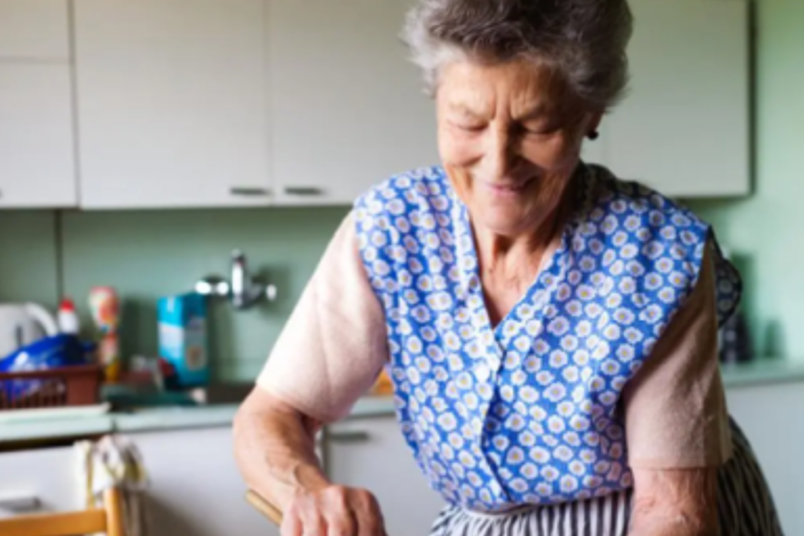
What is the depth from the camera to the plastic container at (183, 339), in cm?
332.6
